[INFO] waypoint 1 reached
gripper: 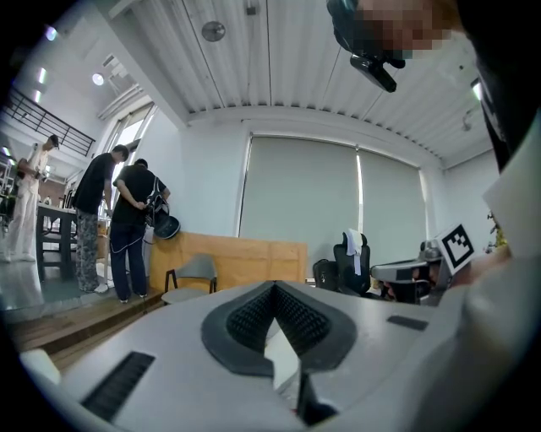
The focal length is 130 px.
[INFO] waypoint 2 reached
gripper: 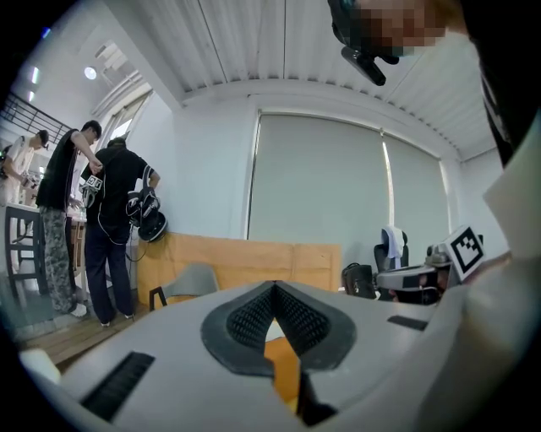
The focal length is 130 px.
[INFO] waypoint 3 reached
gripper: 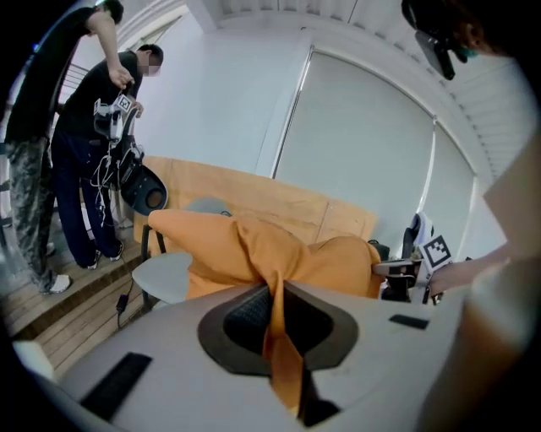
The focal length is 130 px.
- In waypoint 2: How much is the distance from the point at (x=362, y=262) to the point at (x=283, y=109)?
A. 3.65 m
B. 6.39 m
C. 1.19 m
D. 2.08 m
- D. 2.08 m
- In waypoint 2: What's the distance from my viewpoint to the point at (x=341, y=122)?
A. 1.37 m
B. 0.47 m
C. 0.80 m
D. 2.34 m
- A. 1.37 m
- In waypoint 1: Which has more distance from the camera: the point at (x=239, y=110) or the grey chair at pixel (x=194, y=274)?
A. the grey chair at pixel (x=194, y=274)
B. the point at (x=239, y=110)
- B. the point at (x=239, y=110)
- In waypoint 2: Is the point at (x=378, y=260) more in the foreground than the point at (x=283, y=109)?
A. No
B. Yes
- B. Yes
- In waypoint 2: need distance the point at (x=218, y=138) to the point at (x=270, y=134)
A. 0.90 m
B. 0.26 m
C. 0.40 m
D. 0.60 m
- D. 0.60 m
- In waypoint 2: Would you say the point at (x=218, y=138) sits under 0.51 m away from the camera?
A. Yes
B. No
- B. No
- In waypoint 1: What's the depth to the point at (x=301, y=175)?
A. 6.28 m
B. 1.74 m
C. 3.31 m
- B. 1.74 m
